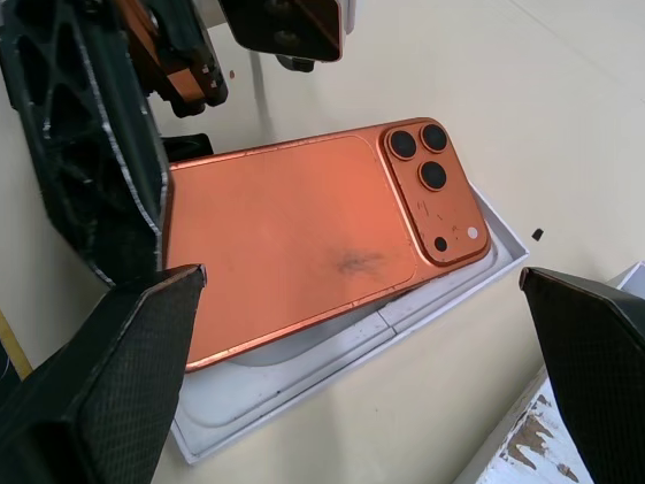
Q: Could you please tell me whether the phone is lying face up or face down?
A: Face down
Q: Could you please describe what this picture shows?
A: An orange phone with several camera lenses rests on a shallow white tray on a pale surface, with black gripper parts around the edges of the view.
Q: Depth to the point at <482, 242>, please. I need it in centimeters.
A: 21.9 cm
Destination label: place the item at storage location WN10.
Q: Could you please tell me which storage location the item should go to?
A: Location WN10
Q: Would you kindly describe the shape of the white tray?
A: The white tray is rectangular with a shallow raised rim.
